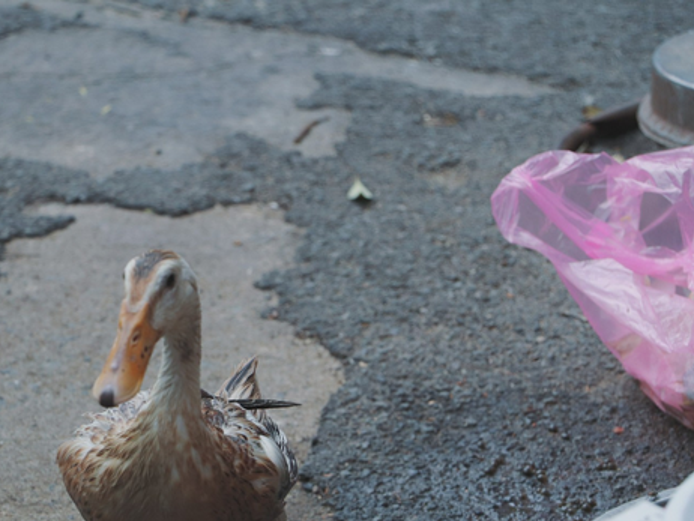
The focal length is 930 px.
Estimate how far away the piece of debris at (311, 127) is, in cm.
489.5
